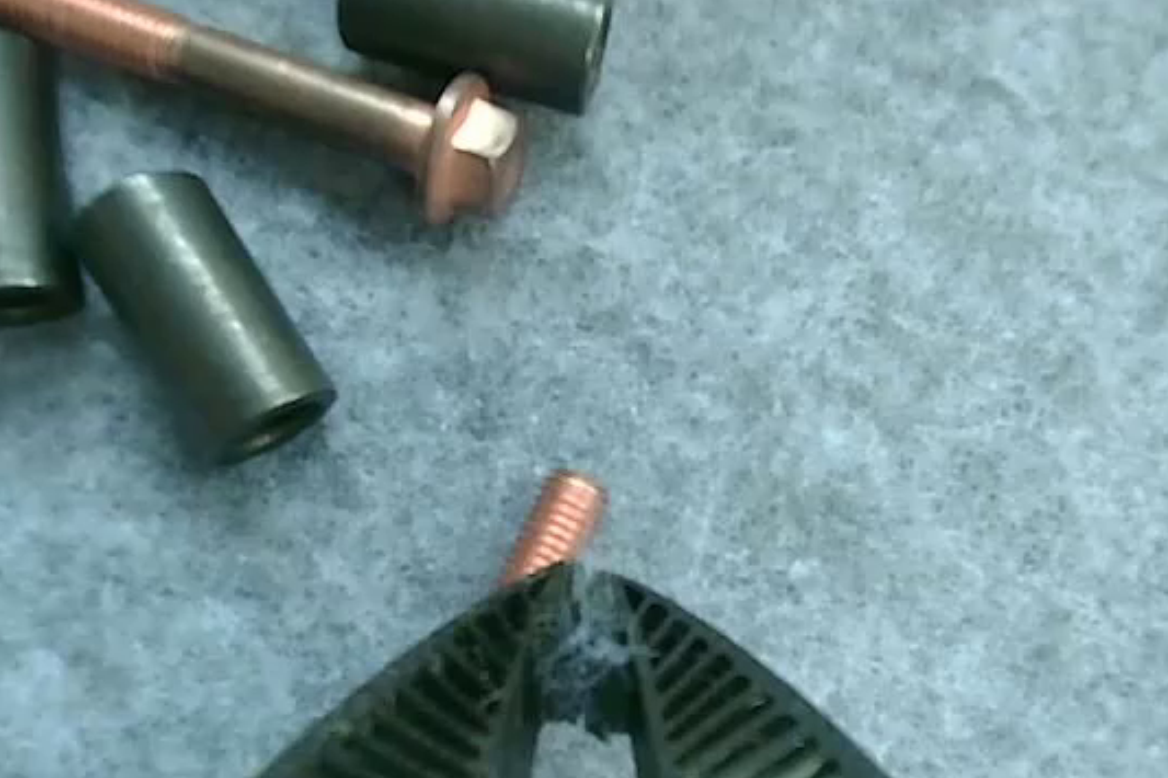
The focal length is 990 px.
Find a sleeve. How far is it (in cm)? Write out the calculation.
Position in the image: (202, 312)
Edges: (115, 184), (279, 443)
Size in pixels = √((279 − 115)² + (443 − 184)²) = 307 px
Real size ≈ 3.7 cm
Distance from the camera = focal length × real size / size in pixels = 990 × 3.7 / 307 = 11.9 cm
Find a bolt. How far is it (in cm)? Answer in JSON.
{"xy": [257, 73], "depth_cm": 12.9}
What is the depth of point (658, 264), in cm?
14.1
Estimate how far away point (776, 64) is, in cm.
14.7
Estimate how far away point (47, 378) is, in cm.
13.1
